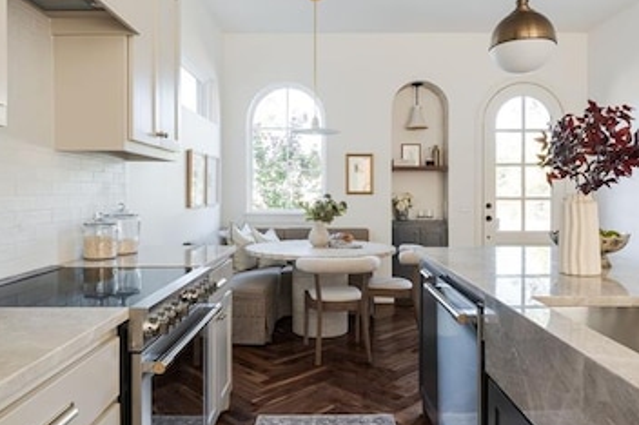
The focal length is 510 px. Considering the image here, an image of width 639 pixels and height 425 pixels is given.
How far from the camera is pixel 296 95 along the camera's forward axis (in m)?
5.90

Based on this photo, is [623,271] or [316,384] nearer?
[623,271]

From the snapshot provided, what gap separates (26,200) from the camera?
188cm

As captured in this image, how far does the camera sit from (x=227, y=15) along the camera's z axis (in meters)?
5.12

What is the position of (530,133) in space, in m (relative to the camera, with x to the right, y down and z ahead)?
(2.46, -0.93, 5.82)

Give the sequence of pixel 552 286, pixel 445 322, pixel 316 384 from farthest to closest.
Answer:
1. pixel 316 384
2. pixel 445 322
3. pixel 552 286

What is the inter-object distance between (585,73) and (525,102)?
2.51 feet

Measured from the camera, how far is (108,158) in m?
2.56

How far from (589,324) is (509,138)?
185 inches

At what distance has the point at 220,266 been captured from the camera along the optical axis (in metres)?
2.42

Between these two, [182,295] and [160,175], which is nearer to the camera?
[182,295]

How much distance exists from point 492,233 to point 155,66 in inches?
178

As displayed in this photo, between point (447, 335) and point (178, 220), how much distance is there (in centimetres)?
255

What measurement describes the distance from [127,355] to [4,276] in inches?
28.2

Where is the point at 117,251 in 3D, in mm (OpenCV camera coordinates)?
(-923, 173, 2340)

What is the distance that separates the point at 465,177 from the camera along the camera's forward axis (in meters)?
5.76

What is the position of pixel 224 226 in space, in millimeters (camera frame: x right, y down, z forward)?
(-1076, 142, 5779)

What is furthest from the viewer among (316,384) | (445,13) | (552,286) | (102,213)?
(445,13)

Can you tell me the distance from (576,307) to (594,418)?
586 mm

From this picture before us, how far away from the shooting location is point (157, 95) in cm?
229

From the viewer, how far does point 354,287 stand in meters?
4.01

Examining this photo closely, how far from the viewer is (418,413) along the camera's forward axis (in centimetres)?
285

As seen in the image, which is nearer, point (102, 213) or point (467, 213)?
point (102, 213)
